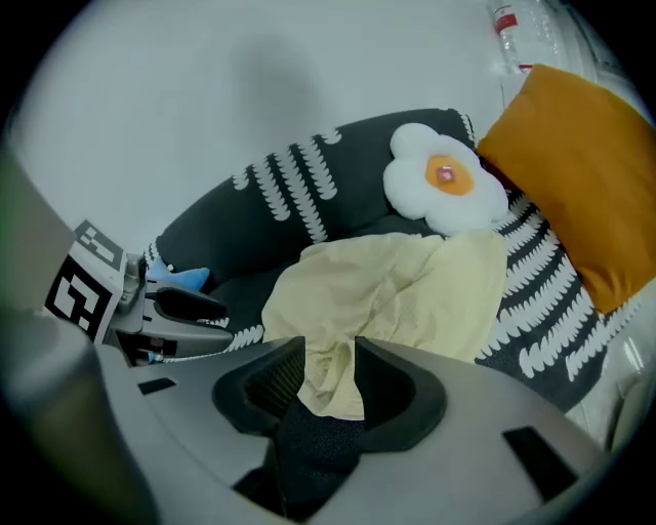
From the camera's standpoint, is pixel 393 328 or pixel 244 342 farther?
pixel 244 342

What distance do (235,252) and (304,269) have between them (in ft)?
0.831

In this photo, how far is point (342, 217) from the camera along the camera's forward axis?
0.409m

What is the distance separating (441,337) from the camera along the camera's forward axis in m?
0.152

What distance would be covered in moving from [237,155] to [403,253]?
19.19 inches

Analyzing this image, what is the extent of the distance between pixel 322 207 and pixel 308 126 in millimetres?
233

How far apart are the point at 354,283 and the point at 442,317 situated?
14.2cm

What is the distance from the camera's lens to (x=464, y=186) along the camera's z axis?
0.890 feet

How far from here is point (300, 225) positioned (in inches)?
16.22

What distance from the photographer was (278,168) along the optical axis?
351mm

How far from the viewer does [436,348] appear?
0.149 meters

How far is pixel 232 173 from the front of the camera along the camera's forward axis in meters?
0.376

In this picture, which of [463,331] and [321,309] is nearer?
[463,331]

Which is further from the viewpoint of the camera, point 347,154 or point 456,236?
point 347,154

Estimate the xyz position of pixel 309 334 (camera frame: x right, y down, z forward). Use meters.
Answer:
(-0.032, 0.115, 0.227)

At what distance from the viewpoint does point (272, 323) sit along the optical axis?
0.280m

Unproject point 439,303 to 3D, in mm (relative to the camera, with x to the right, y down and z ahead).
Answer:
(142, 55, 174)
